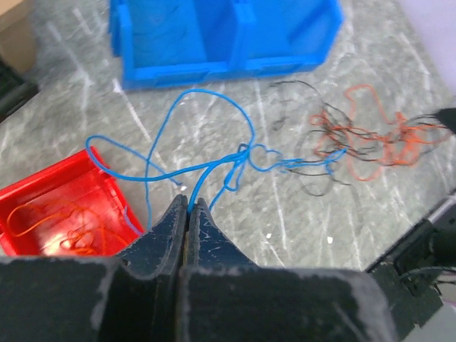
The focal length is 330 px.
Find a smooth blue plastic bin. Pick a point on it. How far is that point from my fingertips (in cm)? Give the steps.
Where the fingertips would meet: pixel (192, 204), depth ≈ 14.9 cm
Smooth blue plastic bin: pixel (198, 30), depth ≈ 49.7 cm
Ahead = object depth − fingertip depth = 49.7 − 14.9 = 34.8 cm
Right of the fingertips ≈ -0.5 cm
Down from the fingertips ≈ -22.2 cm
Total distance = √(ahead² + right² + down²) = √(34.8² + (-0.5)² + (-22.2)²) = 41.3 cm
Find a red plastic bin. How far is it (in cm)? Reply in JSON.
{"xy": [71, 194], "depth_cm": 39.9}
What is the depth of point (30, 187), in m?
0.321
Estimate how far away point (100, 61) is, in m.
0.445
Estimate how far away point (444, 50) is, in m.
0.666
